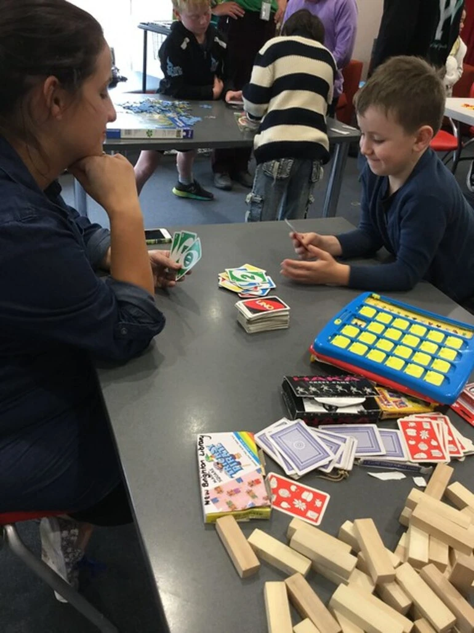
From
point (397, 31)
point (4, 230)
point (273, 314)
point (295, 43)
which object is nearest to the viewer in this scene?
point (4, 230)

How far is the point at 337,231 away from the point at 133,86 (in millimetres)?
4777

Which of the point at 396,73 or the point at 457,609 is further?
the point at 396,73

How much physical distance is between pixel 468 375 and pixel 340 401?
10.2 inches

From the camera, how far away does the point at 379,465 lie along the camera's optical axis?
852 millimetres

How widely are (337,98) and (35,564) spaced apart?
3833 millimetres

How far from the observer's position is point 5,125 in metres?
0.93

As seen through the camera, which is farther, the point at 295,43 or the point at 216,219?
the point at 216,219

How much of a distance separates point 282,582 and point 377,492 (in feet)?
0.71

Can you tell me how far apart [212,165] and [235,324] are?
348cm

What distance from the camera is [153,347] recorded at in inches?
42.6

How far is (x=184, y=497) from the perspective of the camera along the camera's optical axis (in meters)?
0.77

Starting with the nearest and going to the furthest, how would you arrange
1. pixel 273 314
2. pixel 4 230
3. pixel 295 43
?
pixel 4 230 < pixel 273 314 < pixel 295 43

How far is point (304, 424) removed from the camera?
90 centimetres

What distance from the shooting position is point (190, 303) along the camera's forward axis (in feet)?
4.06

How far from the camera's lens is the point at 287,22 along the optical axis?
100.0 inches

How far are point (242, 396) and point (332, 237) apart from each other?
0.74m

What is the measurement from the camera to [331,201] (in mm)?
3146

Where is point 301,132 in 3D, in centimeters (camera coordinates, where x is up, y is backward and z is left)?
(80, -237, -28)

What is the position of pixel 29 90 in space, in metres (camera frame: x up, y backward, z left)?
(0.37, -0.88, 0.34)

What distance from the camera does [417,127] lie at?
146 cm

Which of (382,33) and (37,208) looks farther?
(382,33)

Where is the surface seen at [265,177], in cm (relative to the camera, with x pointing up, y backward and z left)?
(66, -255, -13)
